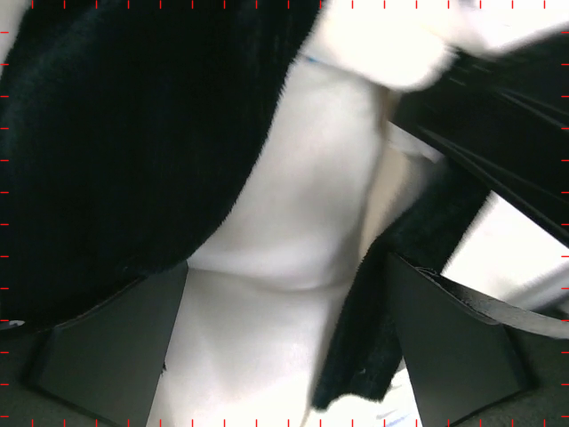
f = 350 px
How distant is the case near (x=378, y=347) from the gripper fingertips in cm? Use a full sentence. The separation between the fingertips and the case near (x=378, y=347) measures 6.6 cm.
